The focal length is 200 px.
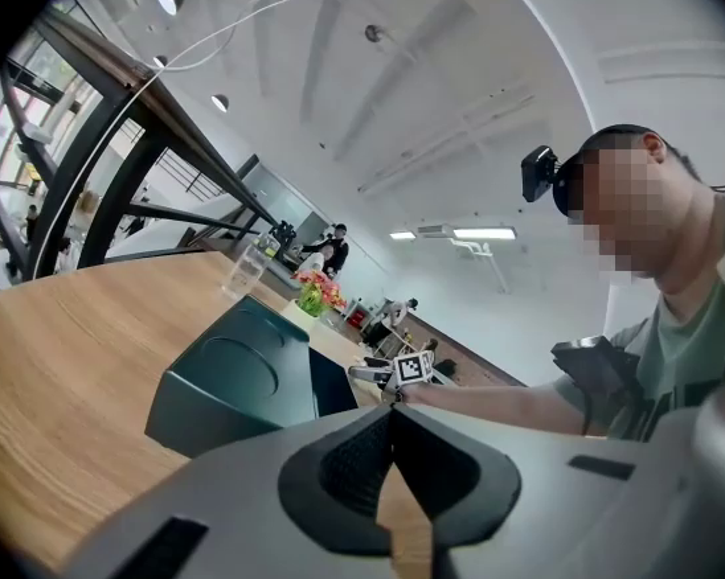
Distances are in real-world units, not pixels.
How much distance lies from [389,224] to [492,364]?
4.91 meters

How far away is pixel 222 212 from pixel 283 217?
254.7 centimetres

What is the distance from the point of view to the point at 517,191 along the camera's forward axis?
216.3 cm

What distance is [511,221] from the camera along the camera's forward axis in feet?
8.56

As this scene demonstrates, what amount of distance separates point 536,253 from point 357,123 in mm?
4169

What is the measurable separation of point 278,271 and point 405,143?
3.40 meters

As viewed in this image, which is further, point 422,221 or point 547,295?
point 422,221

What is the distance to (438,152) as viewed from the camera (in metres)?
2.61

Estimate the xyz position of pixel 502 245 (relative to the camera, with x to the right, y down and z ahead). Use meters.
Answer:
(2.478, -0.843, 3.059)

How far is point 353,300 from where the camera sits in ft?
21.05

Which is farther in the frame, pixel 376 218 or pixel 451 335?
pixel 376 218

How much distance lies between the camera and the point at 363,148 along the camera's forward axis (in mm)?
4114

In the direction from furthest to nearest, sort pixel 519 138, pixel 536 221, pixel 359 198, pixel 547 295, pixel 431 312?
1. pixel 359 198
2. pixel 431 312
3. pixel 547 295
4. pixel 536 221
5. pixel 519 138

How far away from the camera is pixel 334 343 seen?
72.9 cm

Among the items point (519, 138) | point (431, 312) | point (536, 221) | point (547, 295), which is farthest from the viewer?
point (431, 312)

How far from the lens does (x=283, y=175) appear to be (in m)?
5.33

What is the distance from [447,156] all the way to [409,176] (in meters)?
1.16

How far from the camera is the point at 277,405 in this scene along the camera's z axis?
0.16 metres

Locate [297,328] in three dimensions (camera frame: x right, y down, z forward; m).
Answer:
(-0.117, 0.068, 0.345)

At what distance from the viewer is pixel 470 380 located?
296.6cm

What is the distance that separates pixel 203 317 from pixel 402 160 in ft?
13.30

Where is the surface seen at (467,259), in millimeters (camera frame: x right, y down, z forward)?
(2452, -734, 4296)

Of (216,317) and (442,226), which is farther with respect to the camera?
(442,226)
